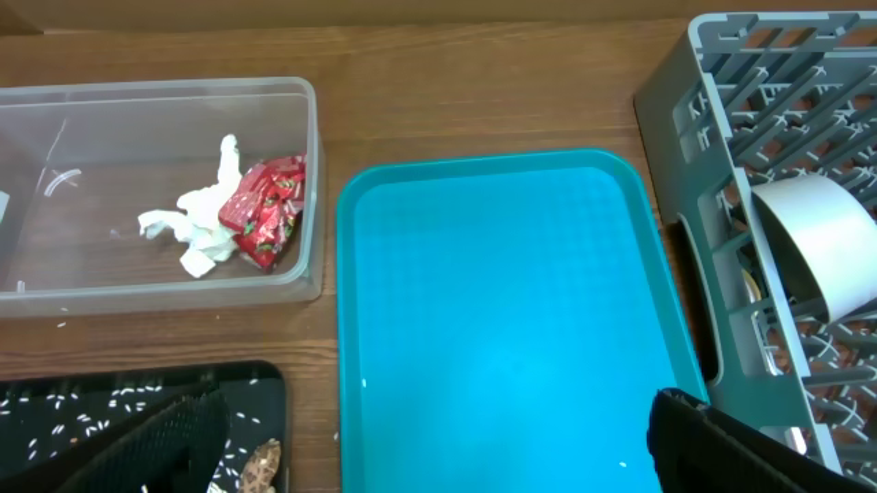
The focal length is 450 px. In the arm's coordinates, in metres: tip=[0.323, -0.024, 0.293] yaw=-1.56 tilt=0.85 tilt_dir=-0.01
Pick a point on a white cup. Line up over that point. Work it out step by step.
White cup: at (820, 228)
Spot straight below the gripper: (428, 424)
Gap right in the image ≈ 0.264 m
Gap up in the image ≈ 0.124 m
Image right, in the arm's axes = (cos(yaw), sin(yaw)) = (cos(-1.56), sin(-1.56)) = (0.011, -1.000)
Image up, in the arm's axes = (-sin(yaw), cos(yaw)) = (1.000, 0.011)
Move = gap right × image right + gap up × image up = 0.264 × (0.011, -1.000) + 0.124 × (1.000, 0.011) = (0.127, -0.263) m
Target = tip + move = (0.323, -0.024) + (0.127, -0.263) = (0.450, -0.287) m
Distance to move = √(0.127² + (-0.263)²) = 0.292 m
Already lined up (within 0.02 m)? 0.292 ≥ 0.02, so no
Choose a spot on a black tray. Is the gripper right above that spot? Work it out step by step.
Black tray: at (34, 410)
Spot straight below the gripper: (428, 424)
Gap right in the image ≈ -0.329 m
Gap up in the image ≈ 0.007 m
Image right, in the arm's axes = (cos(yaw), sin(yaw)) = (cos(-1.56), sin(-1.56)) = (0.011, -1.000)
Image up, in the arm's axes = (-sin(yaw), cos(yaw)) = (1.000, 0.011)
Move = gap right × image right + gap up × image up = -0.329 × (0.011, -1.000) + 0.007 × (1.000, 0.011) = (0.003, 0.329) m
Target = tip + move = (0.323, -0.024) + (0.003, 0.329) = (0.326, 0.305) m
Distance to move = √(0.003² + 0.329²) = 0.329 m
Lined up (within 0.02 m)? 0.329 ≥ 0.02, so no
